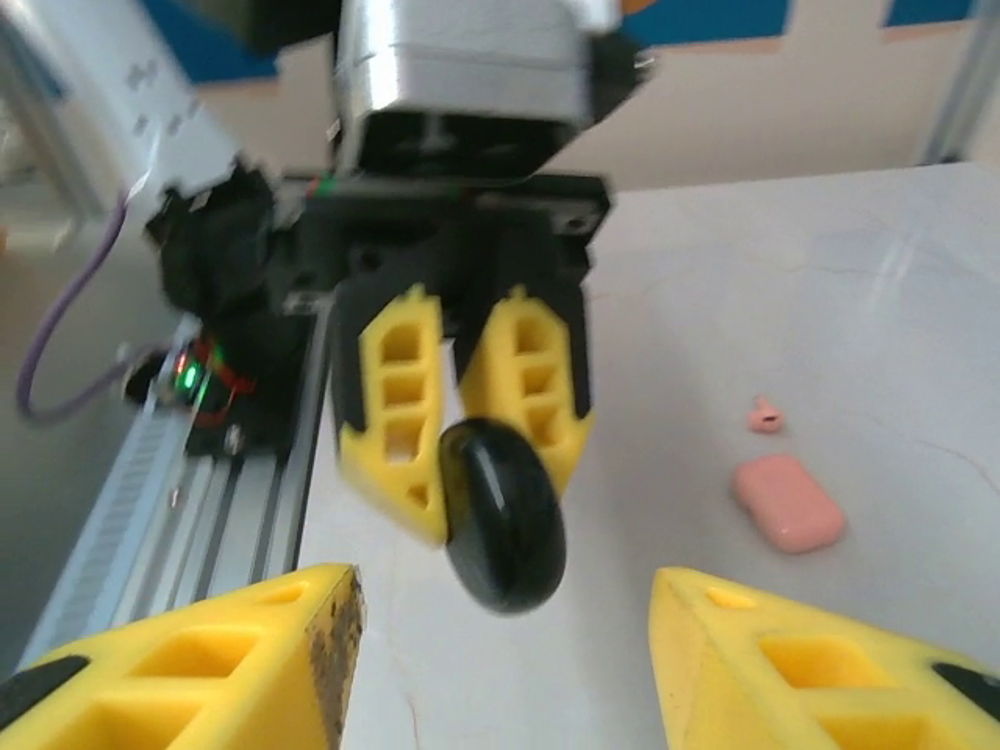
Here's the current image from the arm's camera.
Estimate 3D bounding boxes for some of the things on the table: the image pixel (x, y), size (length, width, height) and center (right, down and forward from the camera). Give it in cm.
- pink earbud case: [791, 510], [5.4, 4.2, 2.0], [16.1, 7.6, 34.8] cm

